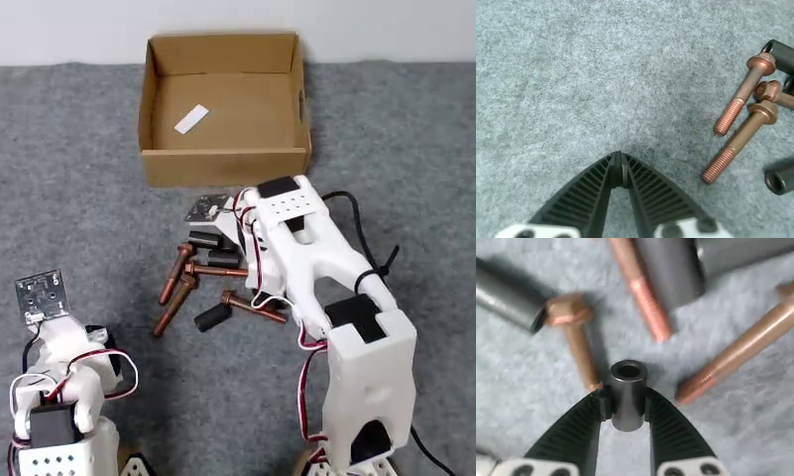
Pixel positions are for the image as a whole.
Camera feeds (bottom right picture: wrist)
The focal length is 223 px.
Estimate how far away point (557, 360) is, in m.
0.122
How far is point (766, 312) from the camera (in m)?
0.092
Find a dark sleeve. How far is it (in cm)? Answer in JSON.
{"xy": [628, 381], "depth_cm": 10.0}
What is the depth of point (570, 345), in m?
0.103
